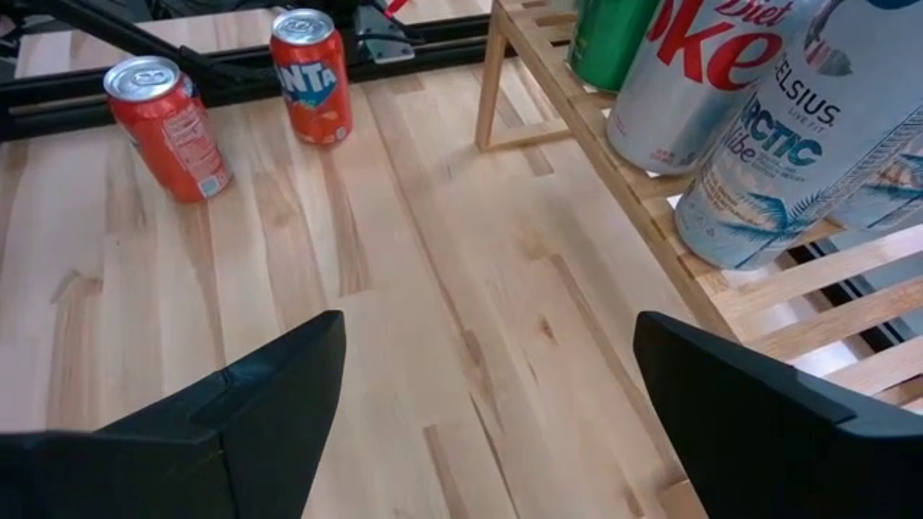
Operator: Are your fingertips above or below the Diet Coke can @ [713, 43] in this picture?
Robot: below
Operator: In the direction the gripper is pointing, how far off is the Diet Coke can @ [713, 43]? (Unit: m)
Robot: 0.132 m
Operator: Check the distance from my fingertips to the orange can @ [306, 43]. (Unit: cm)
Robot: 38.3 cm
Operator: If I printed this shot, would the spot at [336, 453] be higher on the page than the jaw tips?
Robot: no
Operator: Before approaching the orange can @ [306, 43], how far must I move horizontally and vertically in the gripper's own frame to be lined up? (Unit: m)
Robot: left by 0.142 m / up by 0.085 m
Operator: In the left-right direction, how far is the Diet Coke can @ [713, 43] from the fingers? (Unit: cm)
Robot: right by 10.3 cm
